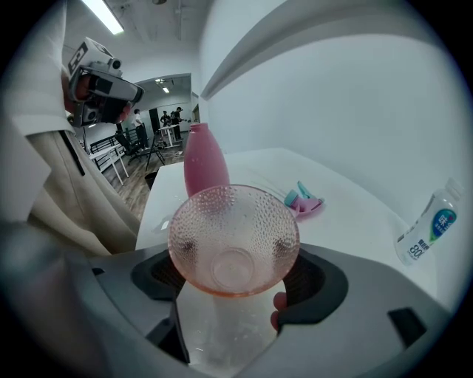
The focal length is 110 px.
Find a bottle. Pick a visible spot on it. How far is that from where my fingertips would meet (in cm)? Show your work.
Where the fingertips would meet: at (226, 240), depth ~ 10.7 cm
Bottle: at (205, 170), depth ~ 16.2 cm
Forward = object depth - fingertip depth = 16.2 - 10.7 = 5.5 cm
Right of the fingertips ~ -3.3 cm
Down from the fingertips ~ -7.9 cm
Straight-line distance = sqrt(forward**2 + right**2 + down**2) = sqrt(5.5**2 + (-3.3)**2 + (-7.9)**2) = 10.2 cm
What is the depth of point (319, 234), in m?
0.154
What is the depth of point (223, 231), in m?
0.084
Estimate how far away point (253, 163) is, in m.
0.388
